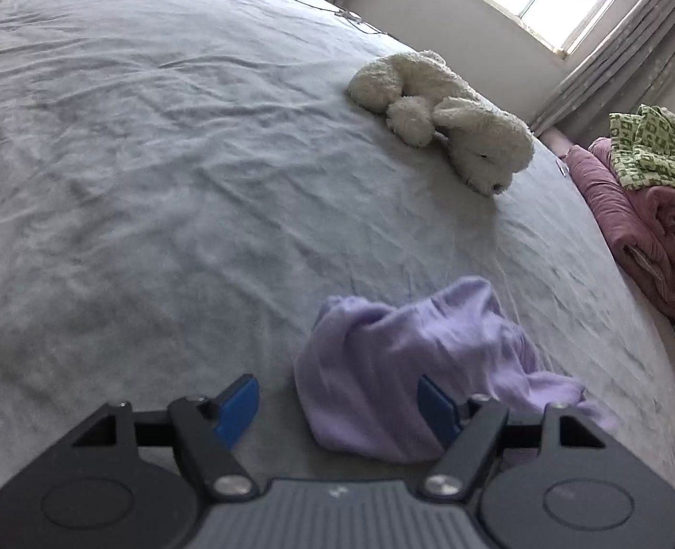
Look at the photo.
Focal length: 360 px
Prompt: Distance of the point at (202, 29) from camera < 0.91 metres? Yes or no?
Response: Yes.

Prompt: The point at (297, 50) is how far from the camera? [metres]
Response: It's roughly 0.516 metres from the lens.

